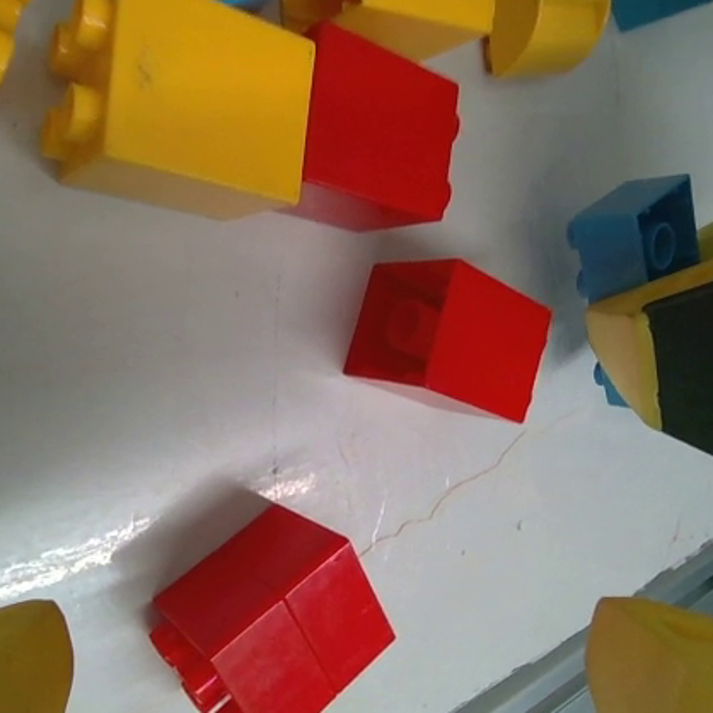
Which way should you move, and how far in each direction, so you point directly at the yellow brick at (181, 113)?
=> 2.5 cm left and 6.4 cm up, then it's aligned.
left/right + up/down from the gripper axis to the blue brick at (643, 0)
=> Roughly 10.6 cm right and 9.1 cm up.
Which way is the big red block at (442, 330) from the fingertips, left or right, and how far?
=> 2.7 cm right or so.
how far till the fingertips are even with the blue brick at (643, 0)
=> The blue brick at (643, 0) is 18.6 cm ahead.
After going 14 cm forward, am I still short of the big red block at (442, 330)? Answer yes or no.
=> no
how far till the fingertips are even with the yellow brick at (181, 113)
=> Roughly 5.5 cm ahead of the tips.
